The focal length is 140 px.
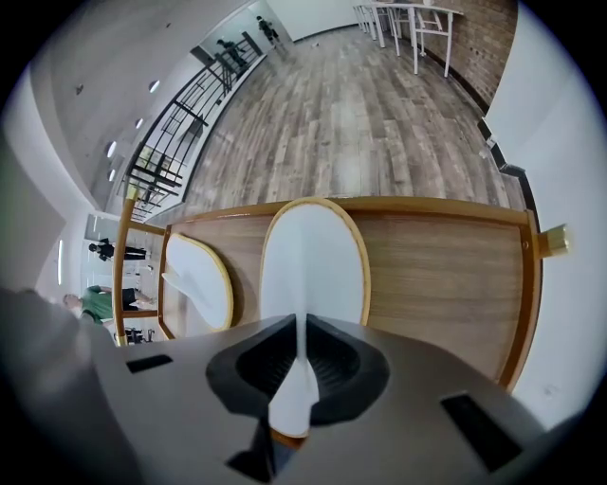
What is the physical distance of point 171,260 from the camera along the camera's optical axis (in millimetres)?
257

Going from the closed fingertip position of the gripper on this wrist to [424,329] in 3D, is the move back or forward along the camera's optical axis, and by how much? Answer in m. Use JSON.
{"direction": "back", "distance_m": 0.021}

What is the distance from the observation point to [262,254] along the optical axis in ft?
0.52

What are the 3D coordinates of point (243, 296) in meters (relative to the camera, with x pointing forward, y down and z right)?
(0.162, 0.060, -0.072)

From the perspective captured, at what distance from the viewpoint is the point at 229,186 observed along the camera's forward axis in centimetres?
135.2

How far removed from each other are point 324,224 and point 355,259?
3.8 cm

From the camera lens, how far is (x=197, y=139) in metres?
2.04

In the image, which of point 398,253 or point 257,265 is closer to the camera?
point 398,253

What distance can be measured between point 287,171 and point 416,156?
0.90 metres

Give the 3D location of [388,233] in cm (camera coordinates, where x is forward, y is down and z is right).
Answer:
(11.0, -1.1, 7.2)

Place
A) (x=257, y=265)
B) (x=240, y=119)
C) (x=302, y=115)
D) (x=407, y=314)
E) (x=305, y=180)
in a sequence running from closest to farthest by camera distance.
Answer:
(x=407, y=314) < (x=257, y=265) < (x=305, y=180) < (x=302, y=115) < (x=240, y=119)

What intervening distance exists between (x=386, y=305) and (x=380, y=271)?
0.094ft

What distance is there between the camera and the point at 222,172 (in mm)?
1480

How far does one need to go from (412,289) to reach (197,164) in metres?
3.02

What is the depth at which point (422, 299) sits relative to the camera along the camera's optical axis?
0.300 feet

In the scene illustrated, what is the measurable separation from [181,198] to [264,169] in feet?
5.55

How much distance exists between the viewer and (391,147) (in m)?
0.73

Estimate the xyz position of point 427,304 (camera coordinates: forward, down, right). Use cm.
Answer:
(8.9, 4.7, 10.0)

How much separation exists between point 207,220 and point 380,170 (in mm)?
920

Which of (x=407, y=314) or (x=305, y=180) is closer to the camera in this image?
(x=407, y=314)

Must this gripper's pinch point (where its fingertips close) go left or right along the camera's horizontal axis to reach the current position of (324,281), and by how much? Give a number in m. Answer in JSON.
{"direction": "right", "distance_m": 0.026}

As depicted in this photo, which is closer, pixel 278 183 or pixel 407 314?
pixel 407 314

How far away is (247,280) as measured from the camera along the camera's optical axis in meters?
0.16

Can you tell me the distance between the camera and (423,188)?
628mm

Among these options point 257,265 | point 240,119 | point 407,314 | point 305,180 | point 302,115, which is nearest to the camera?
point 407,314

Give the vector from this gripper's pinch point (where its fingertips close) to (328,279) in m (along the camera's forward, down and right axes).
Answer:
(0.012, -0.025, 0.029)

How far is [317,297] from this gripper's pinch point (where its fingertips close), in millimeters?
25
